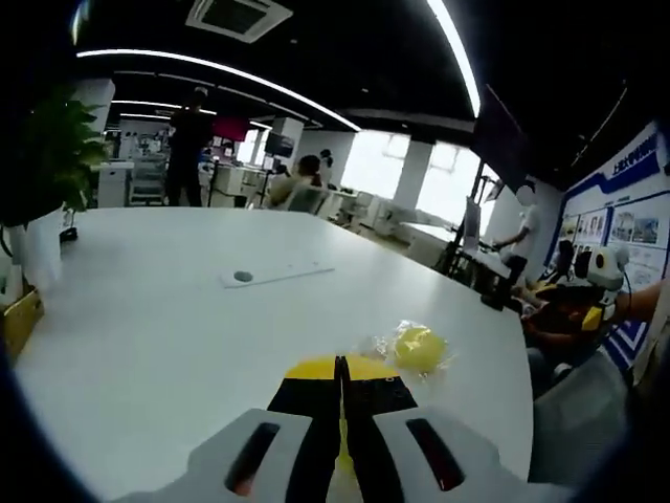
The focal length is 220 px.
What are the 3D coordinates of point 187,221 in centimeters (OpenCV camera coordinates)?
(-50.2, -10.1, 60.5)

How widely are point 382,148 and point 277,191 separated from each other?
4.068 metres

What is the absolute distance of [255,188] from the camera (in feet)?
17.023

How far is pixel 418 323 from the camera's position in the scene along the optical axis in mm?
429

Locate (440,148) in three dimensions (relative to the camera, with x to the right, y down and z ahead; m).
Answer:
(2.288, -2.352, 4.256)

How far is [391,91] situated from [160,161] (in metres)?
3.774

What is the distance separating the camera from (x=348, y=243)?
2.856 ft

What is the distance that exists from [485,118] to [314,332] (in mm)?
955

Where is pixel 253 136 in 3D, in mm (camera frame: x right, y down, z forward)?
(-2567, -3457, 5648)

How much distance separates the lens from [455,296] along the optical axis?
0.642 metres

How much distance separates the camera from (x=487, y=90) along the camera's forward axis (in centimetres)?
56.8

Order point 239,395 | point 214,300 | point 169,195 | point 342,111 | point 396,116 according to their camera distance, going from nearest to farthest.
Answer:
1. point 239,395
2. point 214,300
3. point 169,195
4. point 396,116
5. point 342,111

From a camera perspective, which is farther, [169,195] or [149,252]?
[169,195]

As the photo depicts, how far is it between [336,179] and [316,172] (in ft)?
13.663

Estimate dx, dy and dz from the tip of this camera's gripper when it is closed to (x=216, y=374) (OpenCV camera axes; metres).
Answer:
(-0.137, 0.088, 0.070)

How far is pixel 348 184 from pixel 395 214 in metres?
1.643

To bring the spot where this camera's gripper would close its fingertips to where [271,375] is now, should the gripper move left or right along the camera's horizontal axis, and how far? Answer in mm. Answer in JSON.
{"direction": "left", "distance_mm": 77}

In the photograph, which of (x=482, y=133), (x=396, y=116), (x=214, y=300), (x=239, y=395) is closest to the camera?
(x=239, y=395)

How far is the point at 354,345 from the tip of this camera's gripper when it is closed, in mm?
219

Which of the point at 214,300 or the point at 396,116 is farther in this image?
the point at 396,116

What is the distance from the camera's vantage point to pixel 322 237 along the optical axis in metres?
0.859

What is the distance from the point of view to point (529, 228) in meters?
1.529

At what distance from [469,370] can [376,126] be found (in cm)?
593.9

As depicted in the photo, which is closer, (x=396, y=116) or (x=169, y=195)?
(x=169, y=195)

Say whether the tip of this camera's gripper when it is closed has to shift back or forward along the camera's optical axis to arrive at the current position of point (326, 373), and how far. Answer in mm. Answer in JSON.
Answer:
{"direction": "back", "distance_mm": 44}

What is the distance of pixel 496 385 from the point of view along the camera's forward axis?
0.264 metres

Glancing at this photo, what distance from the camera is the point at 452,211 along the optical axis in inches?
165.94
